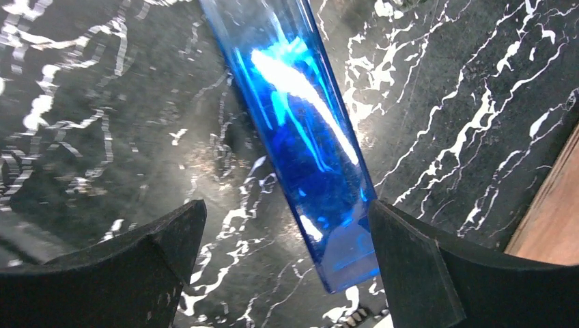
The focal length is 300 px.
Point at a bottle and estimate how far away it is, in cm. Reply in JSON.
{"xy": [307, 151], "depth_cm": 19.2}
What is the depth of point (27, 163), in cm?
23.1
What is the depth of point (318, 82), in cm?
18.3
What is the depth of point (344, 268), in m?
0.21
